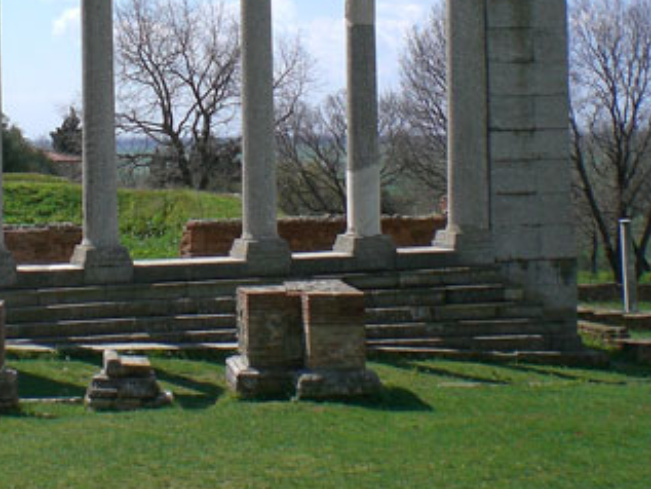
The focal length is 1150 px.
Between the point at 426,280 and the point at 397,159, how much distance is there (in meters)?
27.2

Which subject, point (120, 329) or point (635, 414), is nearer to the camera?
point (635, 414)

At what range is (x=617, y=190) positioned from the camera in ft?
128

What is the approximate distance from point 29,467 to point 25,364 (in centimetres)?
414

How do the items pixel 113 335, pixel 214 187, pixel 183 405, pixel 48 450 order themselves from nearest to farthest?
pixel 48 450 → pixel 183 405 → pixel 113 335 → pixel 214 187

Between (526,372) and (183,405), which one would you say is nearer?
(183,405)

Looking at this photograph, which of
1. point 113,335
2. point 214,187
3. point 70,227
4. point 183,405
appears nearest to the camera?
point 183,405

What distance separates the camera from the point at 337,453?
9606 mm

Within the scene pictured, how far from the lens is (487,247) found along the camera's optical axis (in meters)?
16.8

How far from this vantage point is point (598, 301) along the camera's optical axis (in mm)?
27673

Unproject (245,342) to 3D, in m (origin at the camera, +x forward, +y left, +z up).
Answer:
(11.96, 0.83, -0.99)

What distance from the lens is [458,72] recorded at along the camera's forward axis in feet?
54.5

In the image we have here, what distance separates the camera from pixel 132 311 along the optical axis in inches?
579

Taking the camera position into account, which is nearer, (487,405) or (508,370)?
(487,405)

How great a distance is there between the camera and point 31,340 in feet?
45.8

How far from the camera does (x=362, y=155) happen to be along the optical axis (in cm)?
1634

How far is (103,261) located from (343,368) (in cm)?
445

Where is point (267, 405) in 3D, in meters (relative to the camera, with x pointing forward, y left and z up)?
(11.27, 0.56, -1.54)

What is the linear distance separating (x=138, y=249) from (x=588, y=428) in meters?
12.7

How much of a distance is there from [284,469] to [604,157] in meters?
35.1

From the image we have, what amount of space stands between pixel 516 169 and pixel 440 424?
686cm

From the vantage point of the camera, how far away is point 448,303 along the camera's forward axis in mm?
16256

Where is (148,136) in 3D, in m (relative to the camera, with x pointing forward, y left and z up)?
(39.34, 6.07, 3.70)
